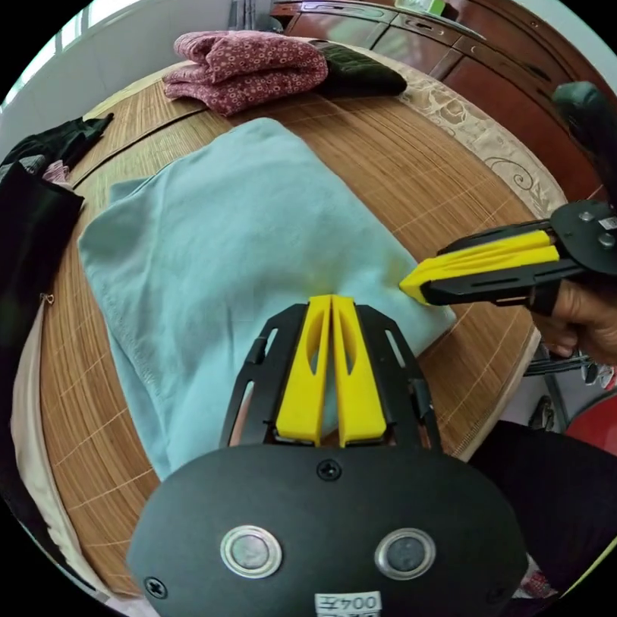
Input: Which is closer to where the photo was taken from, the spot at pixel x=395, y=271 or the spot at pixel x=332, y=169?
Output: spot at pixel x=395, y=271
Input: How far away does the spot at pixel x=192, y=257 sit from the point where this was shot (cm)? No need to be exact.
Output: 17
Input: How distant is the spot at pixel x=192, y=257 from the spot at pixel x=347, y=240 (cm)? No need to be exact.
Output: 14
